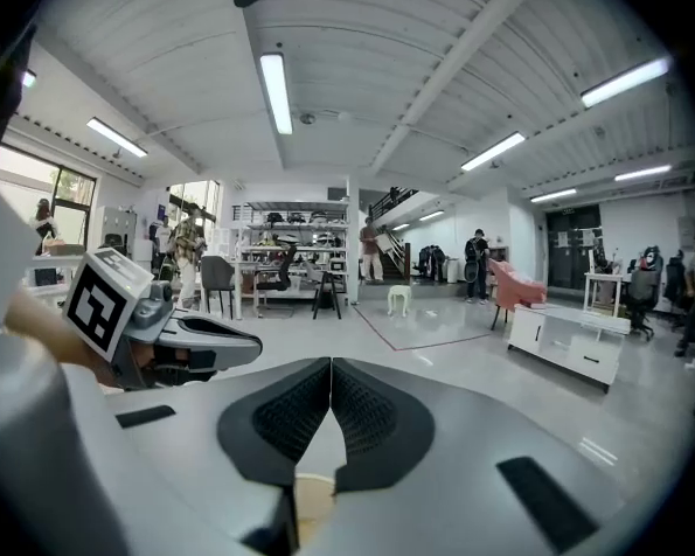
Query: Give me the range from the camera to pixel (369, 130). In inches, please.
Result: The camera is 91.6in from pixel (369, 130).
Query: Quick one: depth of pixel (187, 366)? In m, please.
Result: About 0.116m.
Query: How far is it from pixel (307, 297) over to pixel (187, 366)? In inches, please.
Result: About 118.4in apart.
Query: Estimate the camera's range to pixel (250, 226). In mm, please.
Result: Roughly 2786mm.
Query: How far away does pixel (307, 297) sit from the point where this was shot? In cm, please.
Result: I'd estimate 306.0cm.
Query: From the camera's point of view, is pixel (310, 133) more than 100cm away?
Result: Yes
